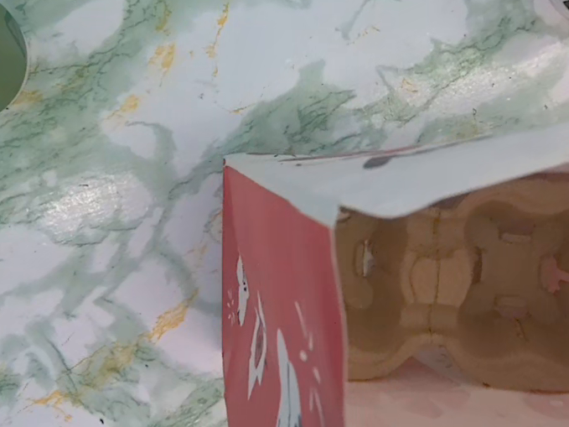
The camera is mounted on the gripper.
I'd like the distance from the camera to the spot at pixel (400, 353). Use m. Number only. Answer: 0.310
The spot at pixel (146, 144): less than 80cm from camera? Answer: yes
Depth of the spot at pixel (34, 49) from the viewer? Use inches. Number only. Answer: 12.3
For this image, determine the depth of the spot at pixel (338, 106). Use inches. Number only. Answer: 13.2
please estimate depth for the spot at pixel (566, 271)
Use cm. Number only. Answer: 31.9
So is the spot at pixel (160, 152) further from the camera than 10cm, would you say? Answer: yes
